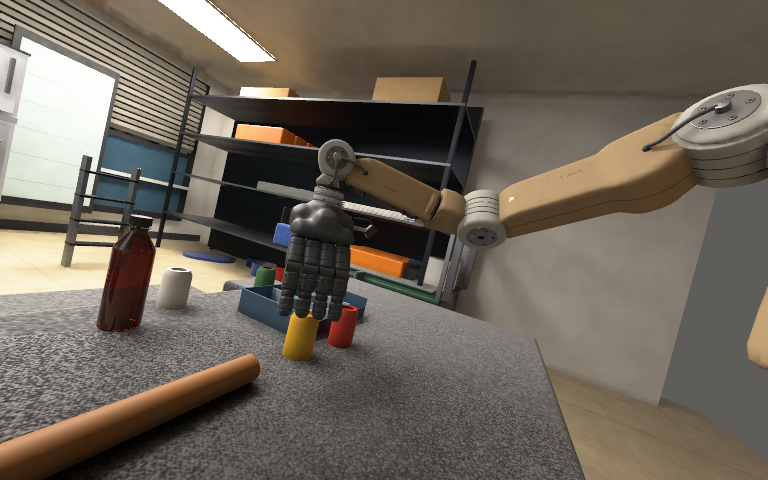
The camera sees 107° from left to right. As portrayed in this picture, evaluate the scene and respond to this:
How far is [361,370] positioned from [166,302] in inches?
17.64

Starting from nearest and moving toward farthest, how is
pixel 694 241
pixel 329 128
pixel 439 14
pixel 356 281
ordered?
pixel 356 281, pixel 439 14, pixel 694 241, pixel 329 128

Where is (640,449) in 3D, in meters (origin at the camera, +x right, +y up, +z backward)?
(1.771, -1.447, -1.973)

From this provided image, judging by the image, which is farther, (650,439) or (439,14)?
(439,14)

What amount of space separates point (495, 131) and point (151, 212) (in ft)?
18.137

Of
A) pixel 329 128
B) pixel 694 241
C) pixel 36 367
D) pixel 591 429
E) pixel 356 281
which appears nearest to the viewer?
pixel 36 367

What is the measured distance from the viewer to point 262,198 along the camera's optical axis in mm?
4687

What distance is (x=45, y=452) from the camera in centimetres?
23.7

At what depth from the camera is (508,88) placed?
3.453 metres

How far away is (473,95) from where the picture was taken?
3727 millimetres

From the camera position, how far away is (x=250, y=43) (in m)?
3.763

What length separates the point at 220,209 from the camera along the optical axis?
16.642 feet

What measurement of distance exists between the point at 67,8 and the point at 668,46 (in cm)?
639.4

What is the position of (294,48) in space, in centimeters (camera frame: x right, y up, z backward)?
(-115.6, 247.3, -369.0)

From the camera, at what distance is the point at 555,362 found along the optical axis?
3.172 metres

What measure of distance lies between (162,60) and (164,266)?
334.1 cm

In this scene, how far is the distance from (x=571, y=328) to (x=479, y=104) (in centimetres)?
289.6

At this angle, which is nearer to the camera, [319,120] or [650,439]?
[650,439]

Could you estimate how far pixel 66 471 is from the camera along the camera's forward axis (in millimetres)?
257

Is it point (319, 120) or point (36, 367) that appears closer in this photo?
point (36, 367)

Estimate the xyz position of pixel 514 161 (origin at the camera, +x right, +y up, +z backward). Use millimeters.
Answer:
(1588, 955, -3477)

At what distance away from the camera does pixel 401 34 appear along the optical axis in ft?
9.722

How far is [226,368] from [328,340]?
0.271 m
